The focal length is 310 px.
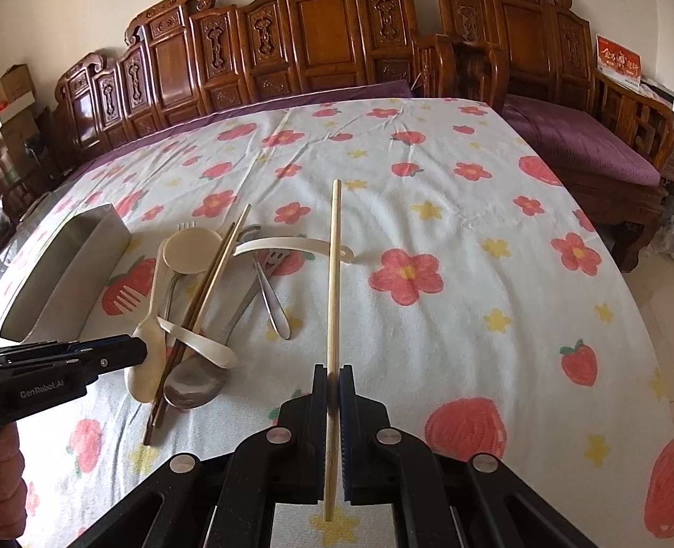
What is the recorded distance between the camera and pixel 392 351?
7.37 inches

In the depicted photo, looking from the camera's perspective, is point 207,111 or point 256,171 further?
point 207,111

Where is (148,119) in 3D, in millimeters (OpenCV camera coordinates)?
(-914, -784, 1176)

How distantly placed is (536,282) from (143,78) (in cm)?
168.3

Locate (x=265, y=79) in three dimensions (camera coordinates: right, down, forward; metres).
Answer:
(-0.286, -0.804, 1.063)

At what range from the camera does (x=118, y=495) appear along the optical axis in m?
0.129

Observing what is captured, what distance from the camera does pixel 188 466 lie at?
5.9cm

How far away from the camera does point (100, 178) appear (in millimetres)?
569

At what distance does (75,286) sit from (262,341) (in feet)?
0.736

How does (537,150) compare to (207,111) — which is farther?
(207,111)

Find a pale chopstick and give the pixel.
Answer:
(333, 283)

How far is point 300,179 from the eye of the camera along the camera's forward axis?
34.6 centimetres

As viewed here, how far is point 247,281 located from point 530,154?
1.315 feet

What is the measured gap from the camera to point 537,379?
157 millimetres

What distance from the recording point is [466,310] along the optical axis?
200 mm

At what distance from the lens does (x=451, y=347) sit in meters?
0.183

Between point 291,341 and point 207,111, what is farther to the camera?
point 207,111

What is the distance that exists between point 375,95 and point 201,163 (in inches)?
27.73
